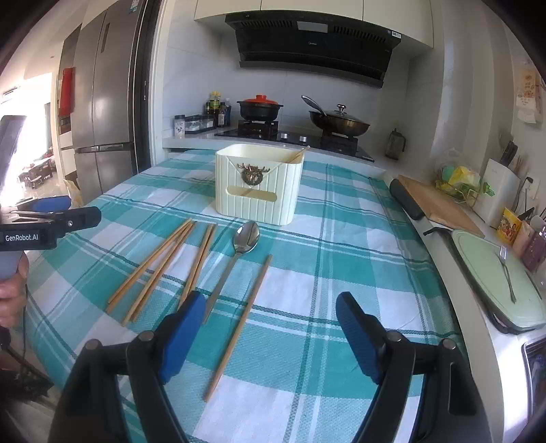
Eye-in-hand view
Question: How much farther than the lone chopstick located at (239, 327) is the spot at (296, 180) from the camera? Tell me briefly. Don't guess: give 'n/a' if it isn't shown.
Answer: Just about 5.7 inches.

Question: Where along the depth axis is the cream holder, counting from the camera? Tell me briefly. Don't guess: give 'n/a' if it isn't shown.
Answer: That's 14.5 inches.

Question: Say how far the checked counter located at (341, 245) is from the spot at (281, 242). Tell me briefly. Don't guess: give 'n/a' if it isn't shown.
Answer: The distance is about 4.5 inches.

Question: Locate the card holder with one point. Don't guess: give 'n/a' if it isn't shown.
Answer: n/a

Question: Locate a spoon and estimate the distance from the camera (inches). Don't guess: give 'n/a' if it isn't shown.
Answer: (239, 252), 13.0 inches

